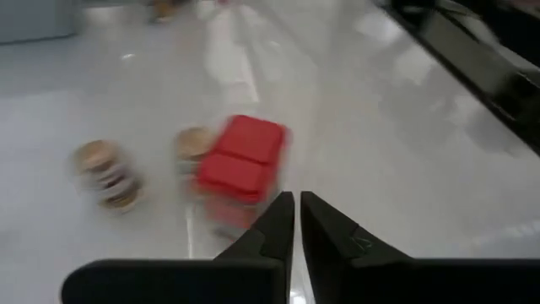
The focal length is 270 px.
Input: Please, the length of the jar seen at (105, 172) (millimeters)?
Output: Probably 64 millimetres.
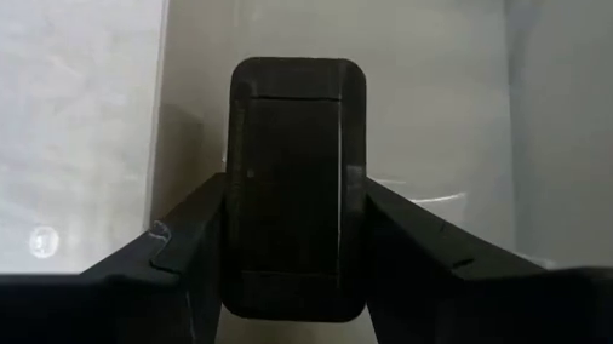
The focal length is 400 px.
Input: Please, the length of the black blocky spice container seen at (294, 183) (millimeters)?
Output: Probably 57 millimetres.
